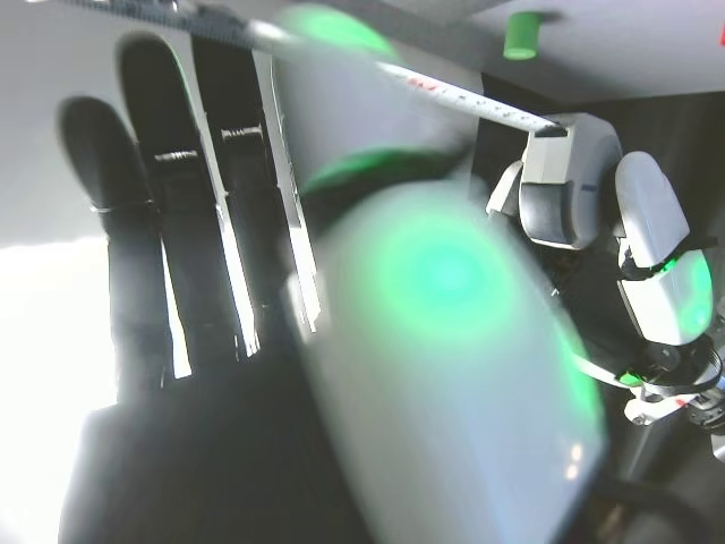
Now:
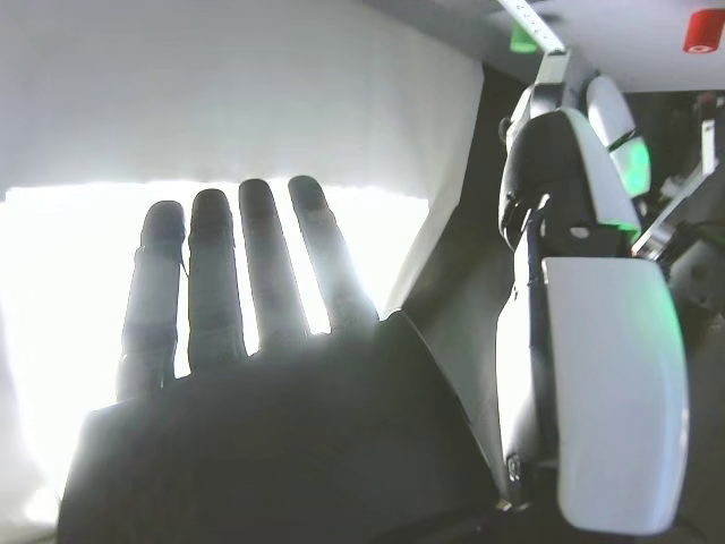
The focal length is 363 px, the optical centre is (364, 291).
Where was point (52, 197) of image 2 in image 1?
out of view
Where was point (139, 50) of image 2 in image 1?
[82, 90]
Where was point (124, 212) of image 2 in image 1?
[76, 266]
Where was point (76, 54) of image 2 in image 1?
[9, 101]
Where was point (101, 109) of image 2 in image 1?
[42, 157]
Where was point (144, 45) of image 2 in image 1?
[86, 85]
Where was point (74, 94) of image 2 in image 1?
[10, 144]
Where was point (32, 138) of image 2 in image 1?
out of view
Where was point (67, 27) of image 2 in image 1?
out of view
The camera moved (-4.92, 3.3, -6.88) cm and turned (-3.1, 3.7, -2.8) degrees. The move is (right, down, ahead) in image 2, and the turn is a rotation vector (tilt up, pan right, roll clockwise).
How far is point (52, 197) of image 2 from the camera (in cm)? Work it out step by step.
Same point in image 1: out of view, so can't triangulate
Depth ~ 39.2 cm
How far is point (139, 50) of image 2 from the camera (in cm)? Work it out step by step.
Same point in image 1: (82, 90)
Lens distortion: too large to triangulate
Depth ~ 39.7 cm
